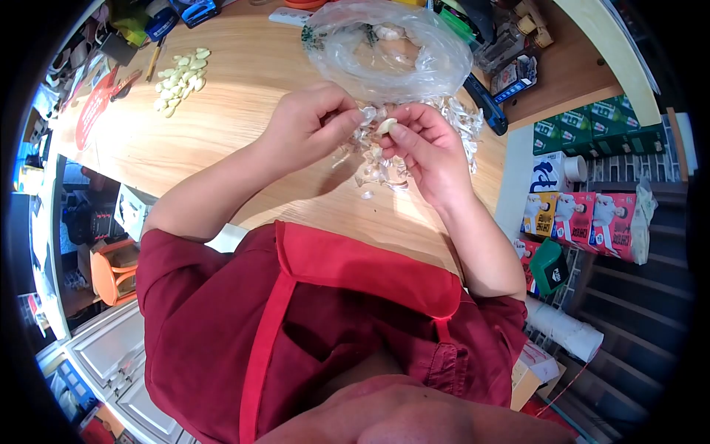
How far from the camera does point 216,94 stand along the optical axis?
9.98 inches

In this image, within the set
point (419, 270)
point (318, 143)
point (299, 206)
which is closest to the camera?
point (318, 143)

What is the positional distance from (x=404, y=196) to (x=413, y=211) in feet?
0.08

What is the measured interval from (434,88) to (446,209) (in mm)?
153

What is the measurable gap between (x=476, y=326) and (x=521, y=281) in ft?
0.40

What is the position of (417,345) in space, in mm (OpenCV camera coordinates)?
(47, 93, 155)

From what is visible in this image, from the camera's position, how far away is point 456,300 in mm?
230

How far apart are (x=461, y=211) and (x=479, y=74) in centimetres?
28.3

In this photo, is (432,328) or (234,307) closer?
(234,307)

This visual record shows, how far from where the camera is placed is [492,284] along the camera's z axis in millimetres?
265

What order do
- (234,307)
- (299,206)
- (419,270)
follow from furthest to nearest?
1. (299,206)
2. (419,270)
3. (234,307)

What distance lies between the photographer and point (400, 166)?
0.30 metres

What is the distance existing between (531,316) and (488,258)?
113.1 centimetres

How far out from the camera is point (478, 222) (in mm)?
234

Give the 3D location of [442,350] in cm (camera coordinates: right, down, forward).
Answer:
(6.8, 9.9, 15.3)

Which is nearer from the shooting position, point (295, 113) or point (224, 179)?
point (295, 113)

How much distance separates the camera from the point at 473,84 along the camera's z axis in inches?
11.03

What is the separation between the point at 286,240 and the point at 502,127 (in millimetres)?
361

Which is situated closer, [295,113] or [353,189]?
[295,113]

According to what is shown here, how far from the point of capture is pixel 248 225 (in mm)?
287

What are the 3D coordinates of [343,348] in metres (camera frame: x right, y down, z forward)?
(-0.009, 0.077, 0.128)

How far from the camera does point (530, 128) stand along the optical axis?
1.10 m

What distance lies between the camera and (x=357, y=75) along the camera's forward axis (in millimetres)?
263
